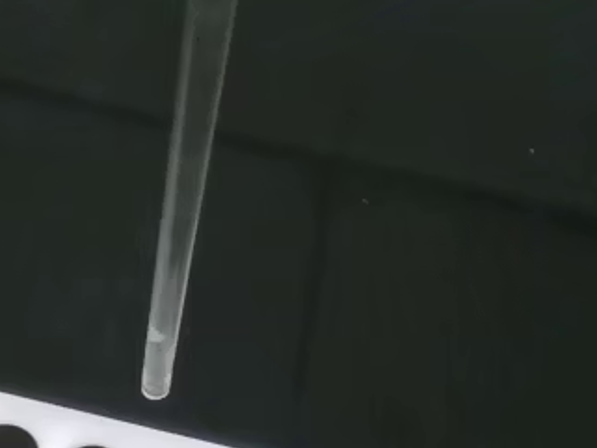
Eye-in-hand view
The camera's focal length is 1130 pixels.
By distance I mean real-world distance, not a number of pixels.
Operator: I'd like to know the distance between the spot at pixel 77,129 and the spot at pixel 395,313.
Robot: About 18.6 cm.
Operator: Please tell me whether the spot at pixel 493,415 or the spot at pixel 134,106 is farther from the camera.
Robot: Farther: the spot at pixel 134,106
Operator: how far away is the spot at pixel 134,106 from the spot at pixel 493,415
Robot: approx 23.9 cm
